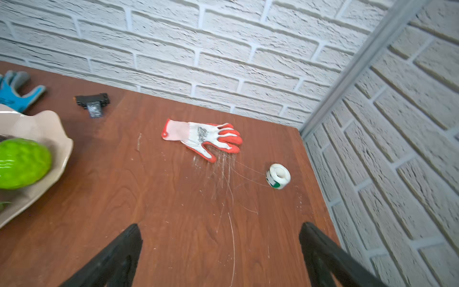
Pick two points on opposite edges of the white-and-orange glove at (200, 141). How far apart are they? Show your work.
Physical size ≈ 20.8 cm
Opposite edges: (163, 139), (240, 144)
Size in pixels = √((240 − 163)² + (144 − 139)²) = 77 px
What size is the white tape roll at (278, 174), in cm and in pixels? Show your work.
Physical size ≈ 5.9 cm
Opposite edges: (269, 184), (285, 168)
Size in pixels = √((285 − 269)² + (184 − 168)²) = 23 px
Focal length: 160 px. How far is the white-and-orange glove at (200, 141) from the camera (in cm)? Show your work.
Distance from the camera = focal length × physical size ÷ size in pixels = 160 × 20.8 ÷ 77 = 43.2 cm
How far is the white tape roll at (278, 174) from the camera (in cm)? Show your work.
Distance from the camera = focal length × physical size ÷ size in pixels = 160 × 5.9 ÷ 23 = 41.0 cm
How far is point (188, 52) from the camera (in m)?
0.45
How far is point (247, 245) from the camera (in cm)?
31.3
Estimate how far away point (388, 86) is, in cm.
36.0
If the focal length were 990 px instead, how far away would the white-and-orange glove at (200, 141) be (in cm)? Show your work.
Distance from the camera = focal length × physical size ÷ size in pixels = 990 × 20.8 ÷ 77 = 267.4 cm
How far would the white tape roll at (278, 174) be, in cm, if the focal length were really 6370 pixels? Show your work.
Distance from the camera = focal length × physical size ÷ size in pixels = 6370 × 5.9 ÷ 23 = 1634.0 cm
